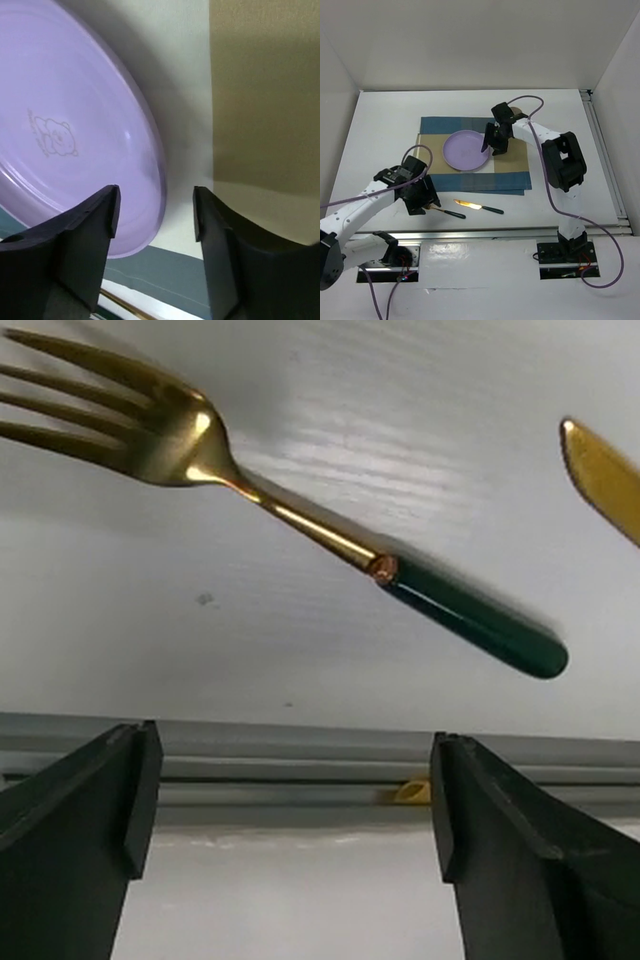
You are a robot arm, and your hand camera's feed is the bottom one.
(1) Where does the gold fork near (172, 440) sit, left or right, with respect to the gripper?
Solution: left
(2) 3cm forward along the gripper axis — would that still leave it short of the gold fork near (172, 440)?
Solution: yes
